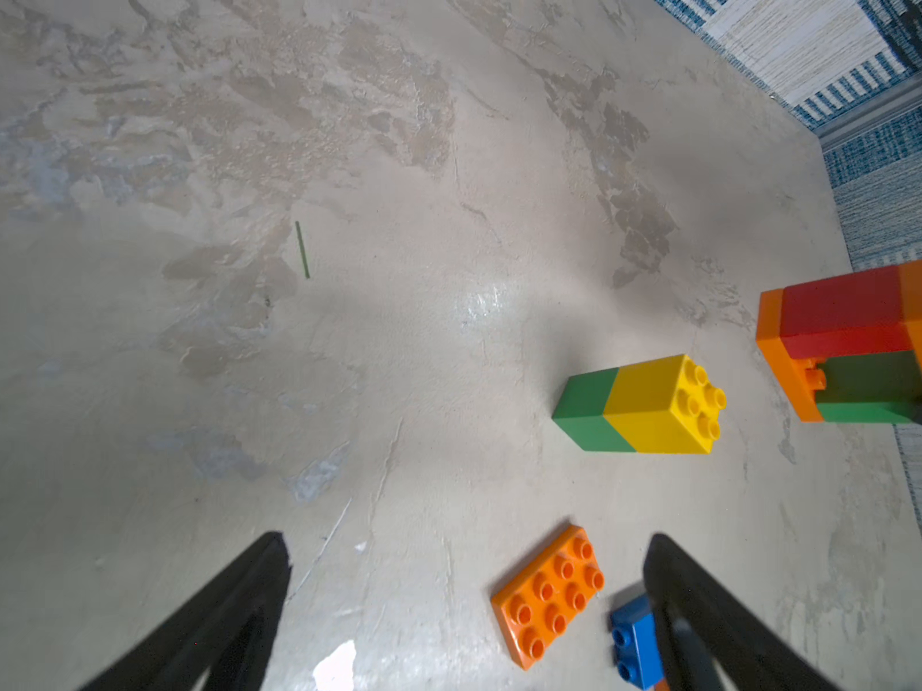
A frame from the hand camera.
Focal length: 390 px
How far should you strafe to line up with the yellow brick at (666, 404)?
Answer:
About 8.8 cm right.
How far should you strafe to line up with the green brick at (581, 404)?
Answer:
About 6.3 cm right.
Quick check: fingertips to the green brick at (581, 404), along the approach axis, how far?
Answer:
11.5 cm from the fingertips.
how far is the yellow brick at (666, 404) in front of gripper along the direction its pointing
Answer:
About 7.9 cm, forward only.
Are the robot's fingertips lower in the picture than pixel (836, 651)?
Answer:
No.
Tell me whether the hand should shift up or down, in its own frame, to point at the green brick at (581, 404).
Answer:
You'd move down.
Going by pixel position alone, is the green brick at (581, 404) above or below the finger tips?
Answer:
The green brick at (581, 404) appears above the finger tips in the picture.
